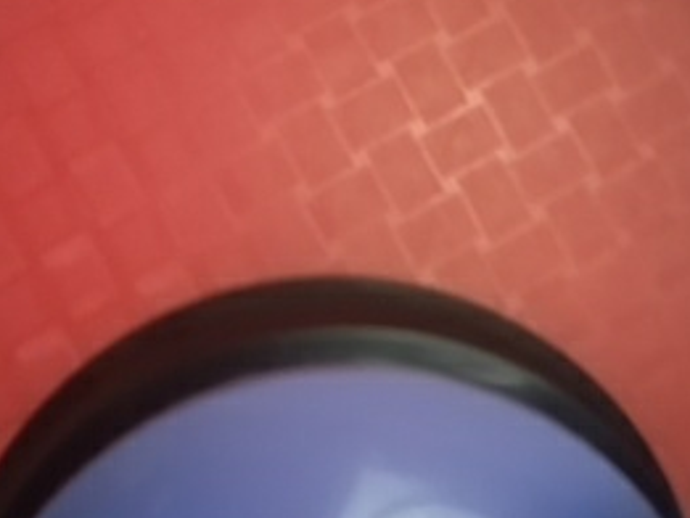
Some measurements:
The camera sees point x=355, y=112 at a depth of 10.7 centimetres.
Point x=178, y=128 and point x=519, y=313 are 4.7 centimetres apart.
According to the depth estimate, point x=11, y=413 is 10.1 centimetres from the camera.
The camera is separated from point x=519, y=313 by 10.6 centimetres.
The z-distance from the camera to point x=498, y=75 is 10.9 centimetres.
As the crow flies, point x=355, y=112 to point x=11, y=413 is 5.4 centimetres.
